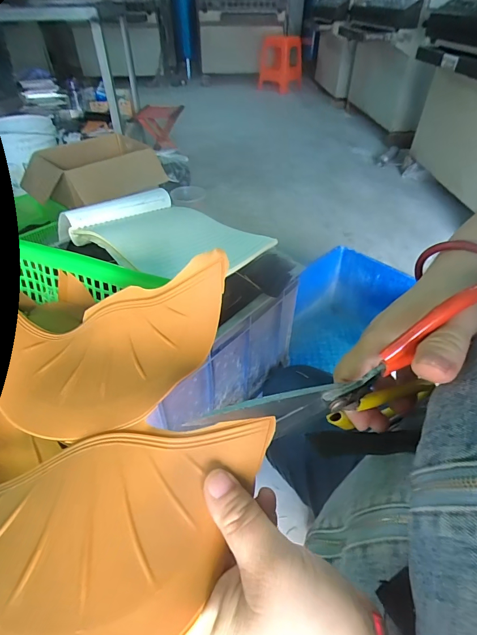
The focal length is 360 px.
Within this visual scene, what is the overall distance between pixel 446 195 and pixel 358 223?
54.6 cm

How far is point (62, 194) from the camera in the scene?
5.253 feet

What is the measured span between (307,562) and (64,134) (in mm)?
2306

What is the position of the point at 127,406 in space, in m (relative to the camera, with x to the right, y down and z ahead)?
(-0.067, 0.054, 0.216)

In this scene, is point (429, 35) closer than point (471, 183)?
No

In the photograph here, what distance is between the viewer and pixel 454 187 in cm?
159.4

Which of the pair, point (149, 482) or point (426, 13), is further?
point (426, 13)

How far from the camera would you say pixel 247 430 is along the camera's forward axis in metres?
0.21

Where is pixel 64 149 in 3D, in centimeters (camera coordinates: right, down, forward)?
(-82.9, -80.2, 171.1)

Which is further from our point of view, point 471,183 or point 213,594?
point 471,183

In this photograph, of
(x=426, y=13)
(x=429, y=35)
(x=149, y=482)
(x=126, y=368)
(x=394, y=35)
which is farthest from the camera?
(x=394, y=35)

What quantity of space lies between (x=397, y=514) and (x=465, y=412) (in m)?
0.09

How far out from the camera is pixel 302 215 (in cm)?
190.5

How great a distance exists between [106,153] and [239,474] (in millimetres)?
1972

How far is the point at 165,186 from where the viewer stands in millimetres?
1744

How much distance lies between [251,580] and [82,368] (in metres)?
0.17

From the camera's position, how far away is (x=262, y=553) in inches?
6.33

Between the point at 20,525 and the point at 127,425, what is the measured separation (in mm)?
66

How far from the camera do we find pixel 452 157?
1.52 m

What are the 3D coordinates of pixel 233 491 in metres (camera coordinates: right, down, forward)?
(-0.002, 0.090, 0.186)

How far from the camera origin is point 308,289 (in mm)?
1180

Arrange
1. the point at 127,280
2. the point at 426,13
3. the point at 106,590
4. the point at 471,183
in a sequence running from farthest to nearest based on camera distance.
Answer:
1. the point at 426,13
2. the point at 471,183
3. the point at 127,280
4. the point at 106,590

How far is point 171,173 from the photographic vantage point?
1.85 m
